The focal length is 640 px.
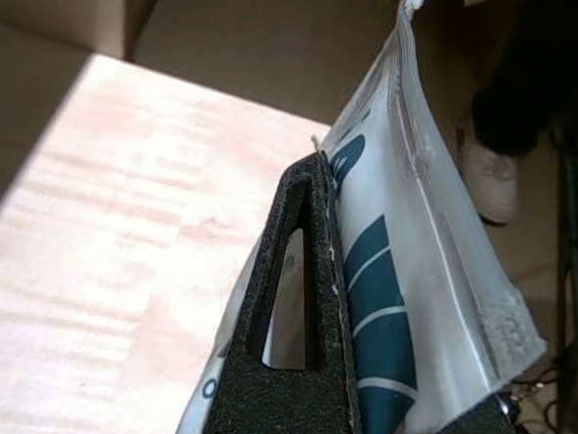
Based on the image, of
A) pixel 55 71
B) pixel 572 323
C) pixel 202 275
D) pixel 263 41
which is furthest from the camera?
pixel 263 41

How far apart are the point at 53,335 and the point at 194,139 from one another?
0.396ft

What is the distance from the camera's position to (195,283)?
0.283 metres

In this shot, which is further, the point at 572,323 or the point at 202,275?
the point at 572,323

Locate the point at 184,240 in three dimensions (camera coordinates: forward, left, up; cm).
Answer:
(29.3, 4.7, -1.1)

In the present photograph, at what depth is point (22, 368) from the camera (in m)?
0.248

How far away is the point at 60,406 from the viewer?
243 mm

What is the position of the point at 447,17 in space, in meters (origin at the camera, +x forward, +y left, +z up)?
(1.715, -0.430, 0.538)

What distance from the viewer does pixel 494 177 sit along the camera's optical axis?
4.495ft

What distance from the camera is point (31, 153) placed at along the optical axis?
30.1 cm

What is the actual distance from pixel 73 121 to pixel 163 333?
121 millimetres

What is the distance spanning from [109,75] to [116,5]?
0.039 metres

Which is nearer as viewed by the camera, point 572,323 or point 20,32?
point 20,32

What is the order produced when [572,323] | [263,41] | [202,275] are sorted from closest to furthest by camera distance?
[202,275], [572,323], [263,41]

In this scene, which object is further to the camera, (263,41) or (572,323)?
(263,41)

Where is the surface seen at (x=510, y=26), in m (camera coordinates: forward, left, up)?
(1.517, -0.530, 0.455)

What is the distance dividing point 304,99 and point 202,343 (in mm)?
1188

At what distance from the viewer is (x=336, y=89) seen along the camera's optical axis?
1458mm

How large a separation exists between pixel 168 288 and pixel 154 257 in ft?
0.055

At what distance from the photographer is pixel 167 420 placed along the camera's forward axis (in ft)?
0.817

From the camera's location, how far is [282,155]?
332 mm

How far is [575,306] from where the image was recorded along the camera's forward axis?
446 millimetres

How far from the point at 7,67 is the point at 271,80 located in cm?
112.7
